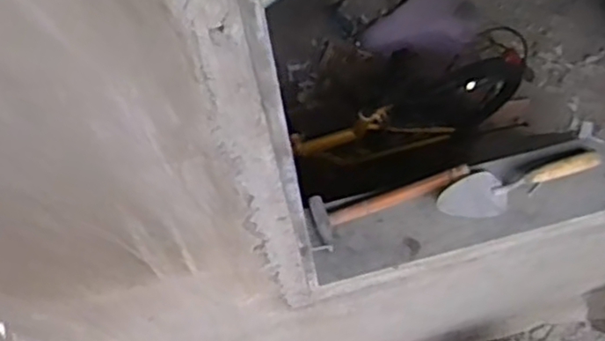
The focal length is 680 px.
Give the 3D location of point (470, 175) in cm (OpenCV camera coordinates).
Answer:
(28.5, 0.9, 113.3)

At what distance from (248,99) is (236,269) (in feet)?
1.384

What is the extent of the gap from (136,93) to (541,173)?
31.98 inches

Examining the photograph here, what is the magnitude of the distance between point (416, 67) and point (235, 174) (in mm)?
1140

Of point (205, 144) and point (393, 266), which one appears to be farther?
point (393, 266)

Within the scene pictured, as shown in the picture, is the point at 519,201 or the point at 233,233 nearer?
the point at 233,233

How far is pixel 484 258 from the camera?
119.5cm

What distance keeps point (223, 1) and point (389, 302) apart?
3.054 feet

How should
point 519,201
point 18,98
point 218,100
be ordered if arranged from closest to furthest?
point 18,98 < point 218,100 < point 519,201

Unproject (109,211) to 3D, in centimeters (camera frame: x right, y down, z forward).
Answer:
(-19.8, 4.3, 70.4)

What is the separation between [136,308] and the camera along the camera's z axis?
39.06 inches

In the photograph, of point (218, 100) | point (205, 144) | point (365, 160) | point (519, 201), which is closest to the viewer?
point (218, 100)

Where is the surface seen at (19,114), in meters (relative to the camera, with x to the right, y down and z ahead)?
(-0.218, -0.042, 0.532)

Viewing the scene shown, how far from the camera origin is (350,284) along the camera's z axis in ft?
3.712

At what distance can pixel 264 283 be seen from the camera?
103.6cm

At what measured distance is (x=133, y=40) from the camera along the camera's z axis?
1.584ft

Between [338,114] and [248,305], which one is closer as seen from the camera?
[248,305]

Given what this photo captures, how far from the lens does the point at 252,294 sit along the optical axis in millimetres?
1069

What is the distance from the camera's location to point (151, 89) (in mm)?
534

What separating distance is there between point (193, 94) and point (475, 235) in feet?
2.310

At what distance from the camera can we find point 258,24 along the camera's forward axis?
496mm

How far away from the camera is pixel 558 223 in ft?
3.704

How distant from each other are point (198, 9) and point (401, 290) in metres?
0.886
